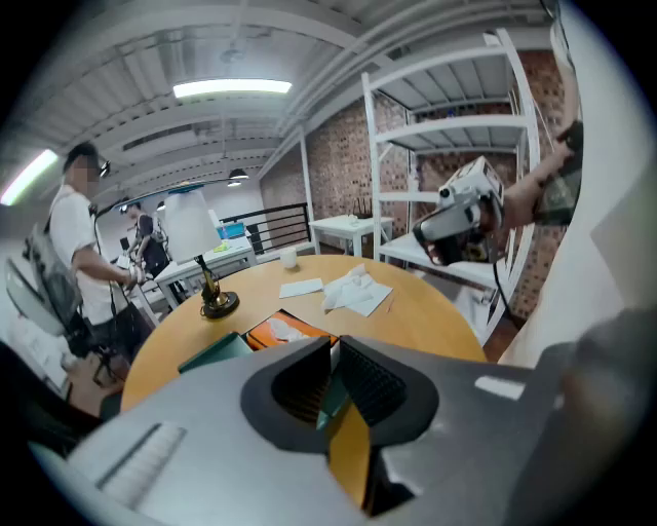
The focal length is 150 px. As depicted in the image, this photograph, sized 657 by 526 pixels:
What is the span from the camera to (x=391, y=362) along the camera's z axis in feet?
0.223

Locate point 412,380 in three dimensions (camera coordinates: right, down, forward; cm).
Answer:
(3.4, 5.0, 5.1)

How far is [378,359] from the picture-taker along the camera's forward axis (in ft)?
0.239

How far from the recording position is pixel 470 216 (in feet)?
0.534

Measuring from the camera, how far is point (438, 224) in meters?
0.180

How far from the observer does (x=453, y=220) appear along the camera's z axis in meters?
0.172

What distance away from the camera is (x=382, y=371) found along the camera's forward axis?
6.5 centimetres

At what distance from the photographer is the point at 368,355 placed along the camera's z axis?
0.078m

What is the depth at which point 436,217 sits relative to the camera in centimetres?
18.0

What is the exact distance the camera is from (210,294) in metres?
0.456
